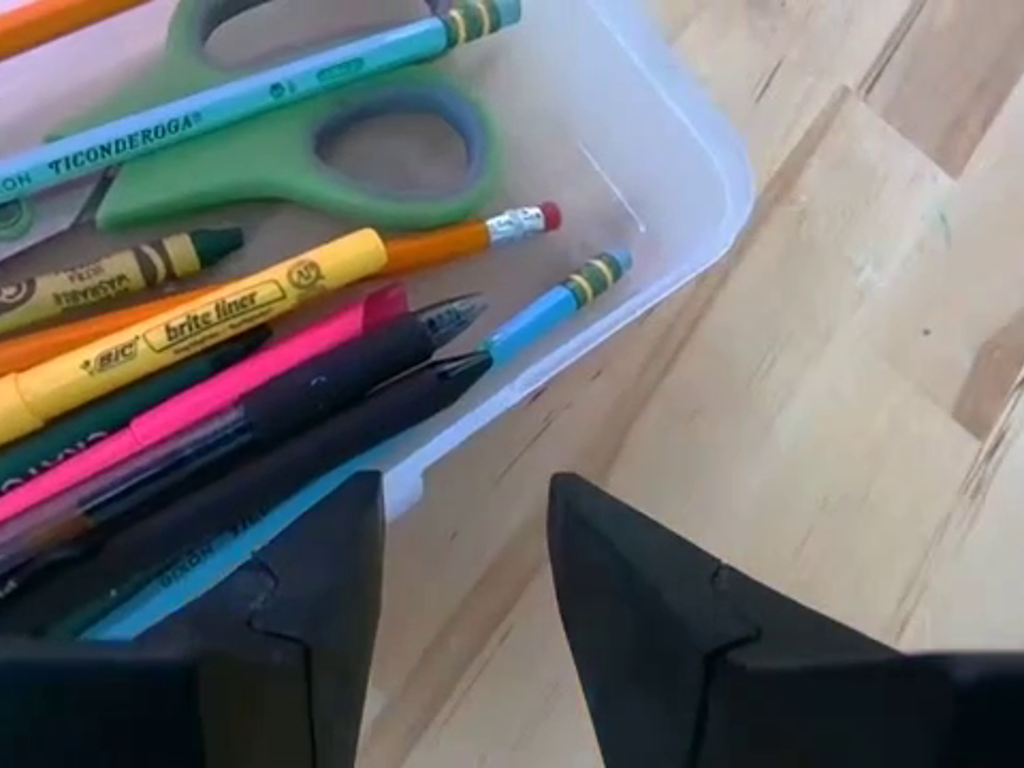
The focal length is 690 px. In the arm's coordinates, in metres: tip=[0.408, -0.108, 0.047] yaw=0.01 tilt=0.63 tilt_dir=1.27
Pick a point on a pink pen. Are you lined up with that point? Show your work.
Pink pen: pixel (152, 429)
Going straight down, the gripper lands at: (412, 527)
Gap right in the picture ≈ -0.052 m
Gap up in the picture ≈ 0.015 m
Picture right, in the arm's axes = (cos(yaw), sin(yaw)) = (cos(0.01), sin(0.01)) = (1.000, 0.010)
Picture up, in the arm's axes = (-sin(yaw), cos(yaw)) = (-0.010, 1.000)
Move = gap right × picture right + gap up × picture up = -0.052 × (1.000, 0.010) + 0.015 × (-0.010, 1.000) = (-0.052, 0.014) m
New position = tip + move = (0.408, -0.108) + (-0.052, 0.014) = (0.356, -0.094) m
Distance to move = √((-0.052)² + 0.014²) = 0.054 m
Lined up (within 0.02 m)? 0.054 ≥ 0.02, so no
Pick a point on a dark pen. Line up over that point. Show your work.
Dark pen: pixel (265, 464)
Going straight down, the gripper lands at: (412, 527)
Gap right in the picture ≈ -0.032 m
Gap up in the picture ≈ 0.009 m
Picture right, in the arm's axes = (cos(yaw), sin(yaw)) = (cos(0.01), sin(0.01)) = (1.000, 0.010)
Picture up, in the arm's axes = (-sin(yaw), cos(yaw)) = (-0.010, 1.000)
Move = gap right × picture right + gap up × picture up = -0.032 × (1.000, 0.010) + 0.009 × (-0.010, 1.000) = (-0.032, 0.009) m
New position = tip + move = (0.408, -0.108) + (-0.032, 0.009) = (0.376, -0.099) m
Distance to move = √((-0.032)² + 0.009²) = 0.033 m
Lined up to begin with (within 0.02 m)? 0.033 ≥ 0.02, so no
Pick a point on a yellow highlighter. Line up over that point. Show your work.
Yellow highlighter: pixel (45, 406)
Going straight down, the gripper lands at: (412, 527)
Gap right in the picture ≈ -0.071 m
Gap up in the picture ≈ 0.019 m
Picture right, in the arm's axes = (cos(yaw), sin(yaw)) = (cos(0.01), sin(0.01)) = (1.000, 0.010)
Picture up, in the arm's axes = (-sin(yaw), cos(yaw)) = (-0.010, 1.000)
Move = gap right × picture right + gap up × picture up = -0.071 × (1.000, 0.010) + 0.019 × (-0.010, 1.000) = (-0.071, 0.018) m
New position = tip + move = (0.408, -0.108) + (-0.071, 0.018) = (0.337, -0.090) m
Distance to move = √((-0.071)² + 0.018²) = 0.073 m
Lined up to begin with (within 0.02 m)? 0.073 ≥ 0.02, so no
